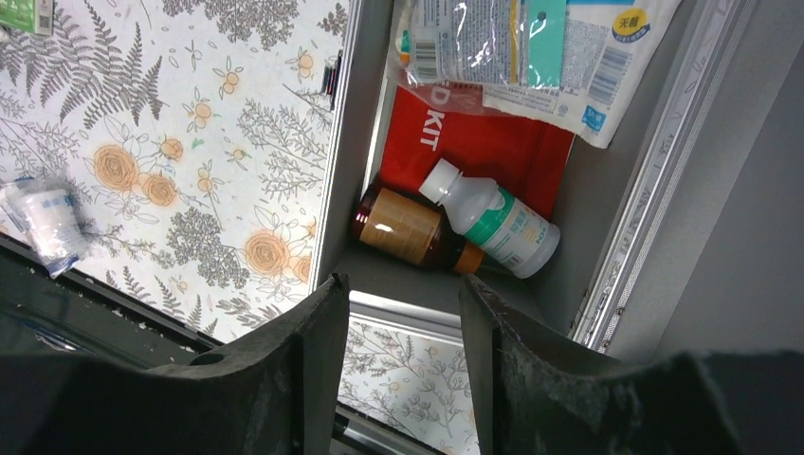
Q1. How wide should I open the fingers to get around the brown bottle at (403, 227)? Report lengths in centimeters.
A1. 4.2 centimeters

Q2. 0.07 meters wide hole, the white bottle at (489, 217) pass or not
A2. yep

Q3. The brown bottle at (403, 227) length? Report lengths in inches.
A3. 3.9 inches

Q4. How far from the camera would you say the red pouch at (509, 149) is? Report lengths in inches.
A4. 11.6 inches

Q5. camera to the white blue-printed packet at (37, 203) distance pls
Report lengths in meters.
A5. 0.333 meters

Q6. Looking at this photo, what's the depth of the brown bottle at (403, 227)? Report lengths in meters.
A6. 0.296 meters

